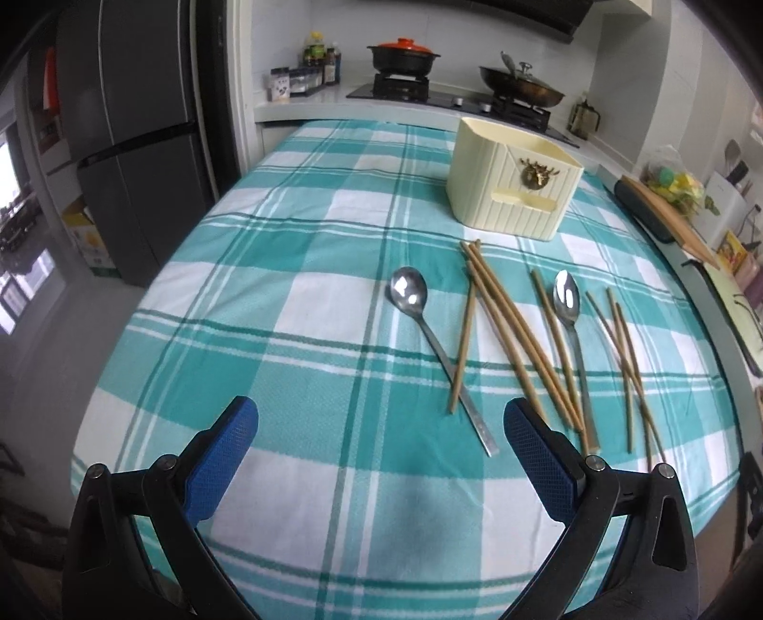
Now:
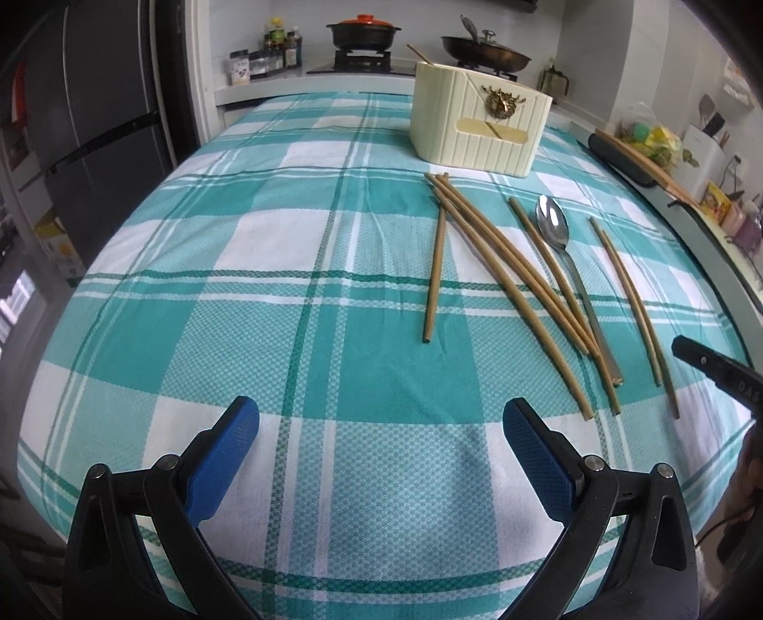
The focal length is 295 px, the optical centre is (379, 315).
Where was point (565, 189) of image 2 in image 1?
[585, 251]
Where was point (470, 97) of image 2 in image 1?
[508, 168]
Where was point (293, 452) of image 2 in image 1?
[347, 492]
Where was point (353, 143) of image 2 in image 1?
[394, 196]
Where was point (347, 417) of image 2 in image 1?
[387, 469]
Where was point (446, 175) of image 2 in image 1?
[478, 242]
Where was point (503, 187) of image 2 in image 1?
[528, 255]
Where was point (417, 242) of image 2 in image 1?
[448, 320]
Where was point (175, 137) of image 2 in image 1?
[213, 151]
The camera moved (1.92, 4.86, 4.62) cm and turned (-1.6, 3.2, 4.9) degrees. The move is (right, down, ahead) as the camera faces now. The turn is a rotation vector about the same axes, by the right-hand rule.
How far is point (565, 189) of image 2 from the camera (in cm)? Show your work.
Match in image 1: (585, 251)
Lens distortion: too large to triangulate
Estimated depth ≈ 34.0 cm
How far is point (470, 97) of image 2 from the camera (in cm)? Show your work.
Match in image 1: (508, 168)
Lens distortion: too large to triangulate
Estimated depth ≈ 25.0 cm
